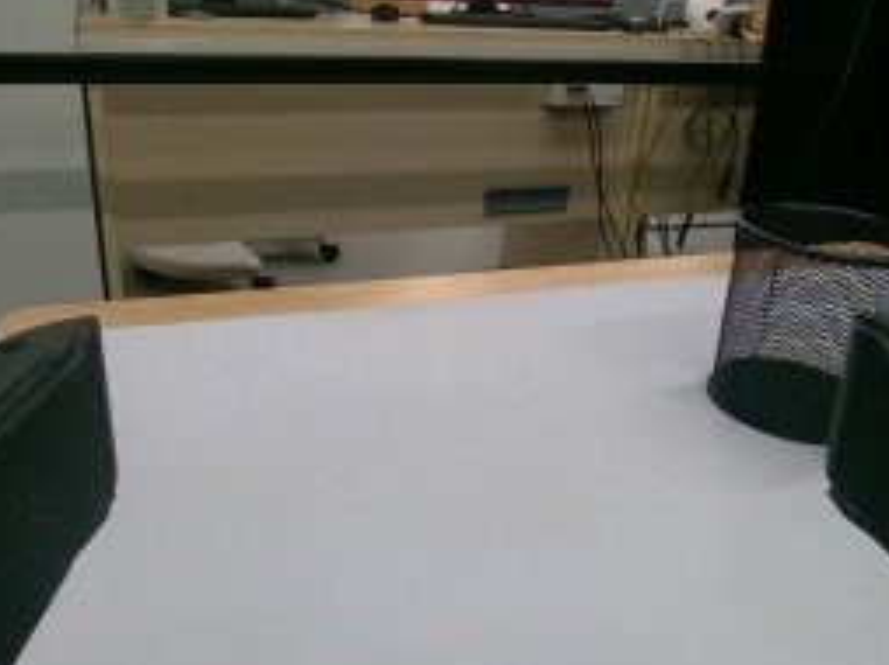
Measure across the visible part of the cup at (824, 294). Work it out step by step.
Real size ≈ 12.6 cm
Opposite edges: (788, 439), (845, 211)
Apparent size = sqrt((845 - 788)^2 + (439 - 211)^2) = 235 px
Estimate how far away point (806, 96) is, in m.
1.434
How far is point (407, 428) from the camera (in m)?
0.369
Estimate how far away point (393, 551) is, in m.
0.288
